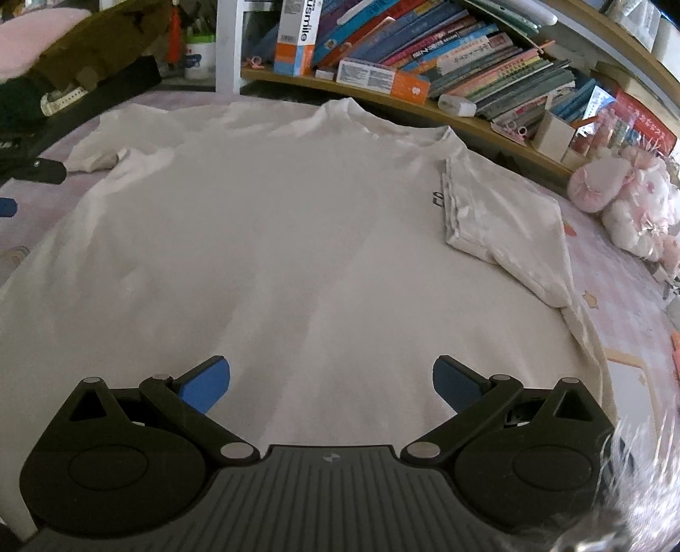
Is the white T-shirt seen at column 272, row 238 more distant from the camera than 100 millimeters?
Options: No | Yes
Yes
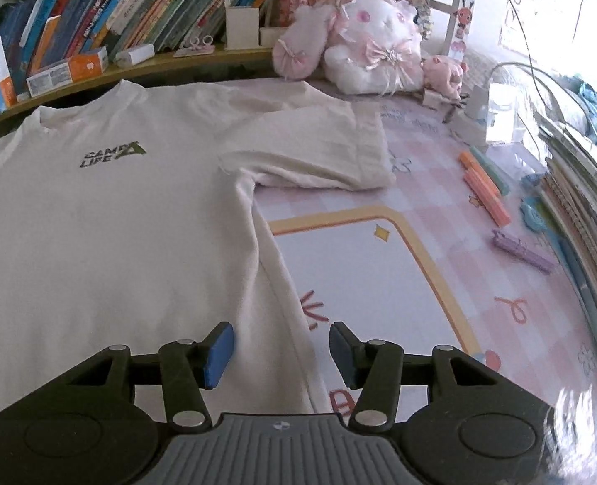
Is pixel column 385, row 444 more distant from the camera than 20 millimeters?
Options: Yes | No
Yes
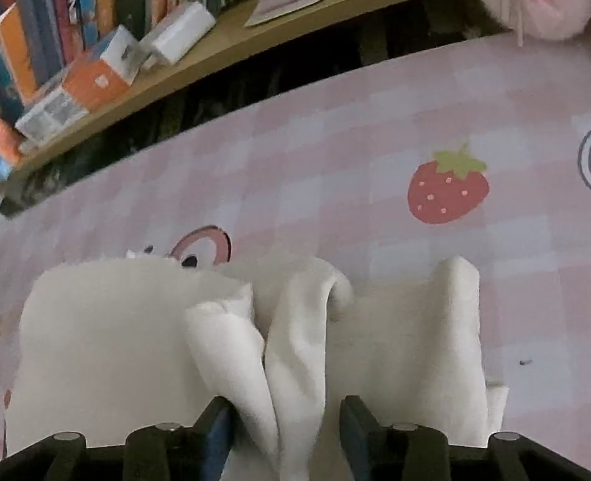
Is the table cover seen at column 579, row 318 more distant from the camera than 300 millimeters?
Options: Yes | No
No
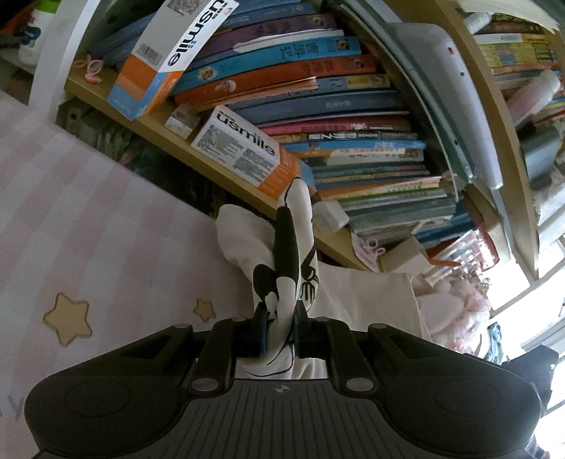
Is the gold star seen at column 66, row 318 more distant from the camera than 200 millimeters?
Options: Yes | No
No
